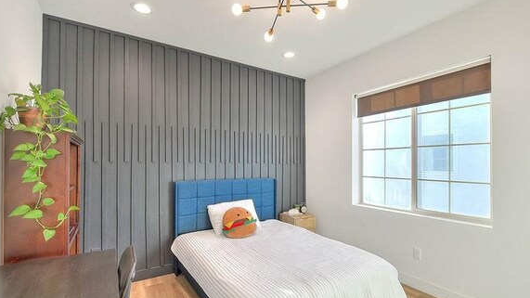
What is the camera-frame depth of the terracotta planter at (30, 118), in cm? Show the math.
Edge pixels: (18, 116), (45, 116)
Actual size across the line of sight ≈ 16.8 cm
Apparent size = 45 − 18 = 27 px
Focal length ≈ 250 px
Distance from the camera = focal length × actual size / apparent size = 250 × 16.8 / 27 = 155.6 cm
